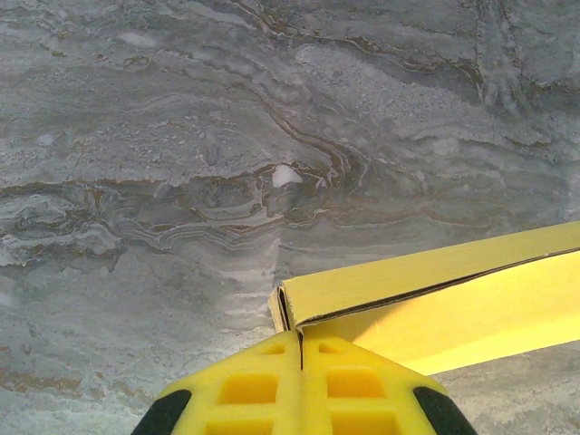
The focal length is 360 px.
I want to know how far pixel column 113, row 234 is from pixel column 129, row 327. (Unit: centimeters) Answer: 6.4
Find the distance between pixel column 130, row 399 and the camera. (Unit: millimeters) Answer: 206
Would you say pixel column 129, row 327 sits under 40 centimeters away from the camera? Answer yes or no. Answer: yes
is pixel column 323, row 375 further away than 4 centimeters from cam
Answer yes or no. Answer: yes
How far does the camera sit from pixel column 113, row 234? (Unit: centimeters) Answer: 24.1
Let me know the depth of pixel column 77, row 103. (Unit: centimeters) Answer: 27.5
